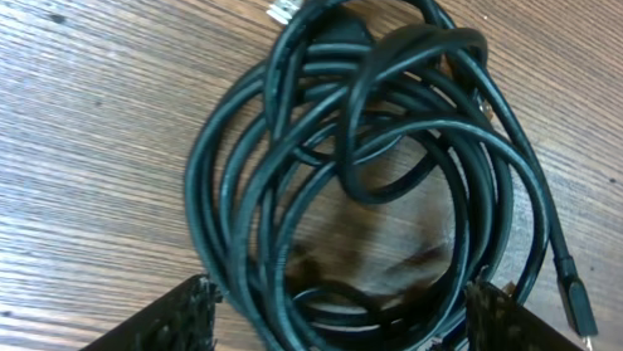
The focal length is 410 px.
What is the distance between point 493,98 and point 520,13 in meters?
0.063

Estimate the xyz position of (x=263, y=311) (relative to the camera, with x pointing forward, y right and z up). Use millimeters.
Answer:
(134, -15, -43)

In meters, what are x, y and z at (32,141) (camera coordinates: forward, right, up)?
(0.142, -0.092, 0.011)

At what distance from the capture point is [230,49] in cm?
14.8

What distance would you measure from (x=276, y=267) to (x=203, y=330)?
0.108 ft

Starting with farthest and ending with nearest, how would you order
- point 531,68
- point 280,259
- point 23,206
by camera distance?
point 531,68, point 23,206, point 280,259

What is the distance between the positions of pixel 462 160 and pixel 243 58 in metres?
0.087

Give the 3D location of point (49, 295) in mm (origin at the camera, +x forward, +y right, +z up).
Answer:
(157, -94, -43)

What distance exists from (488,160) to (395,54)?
0.059 m

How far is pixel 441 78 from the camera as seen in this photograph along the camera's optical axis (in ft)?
0.408

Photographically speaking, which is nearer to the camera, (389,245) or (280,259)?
(280,259)

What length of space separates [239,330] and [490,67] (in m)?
0.157

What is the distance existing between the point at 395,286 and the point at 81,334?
12.9 centimetres

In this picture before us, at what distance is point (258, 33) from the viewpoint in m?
0.149

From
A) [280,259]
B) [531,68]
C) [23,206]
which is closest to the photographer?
[280,259]

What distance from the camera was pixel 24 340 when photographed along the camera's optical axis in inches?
6.25

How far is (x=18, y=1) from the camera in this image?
0.131 metres

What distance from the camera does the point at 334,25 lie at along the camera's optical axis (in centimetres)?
13.6

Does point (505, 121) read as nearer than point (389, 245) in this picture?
Yes

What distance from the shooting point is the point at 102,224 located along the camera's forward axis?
0.154 meters

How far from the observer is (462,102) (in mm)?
128

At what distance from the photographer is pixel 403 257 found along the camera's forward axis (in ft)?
0.615
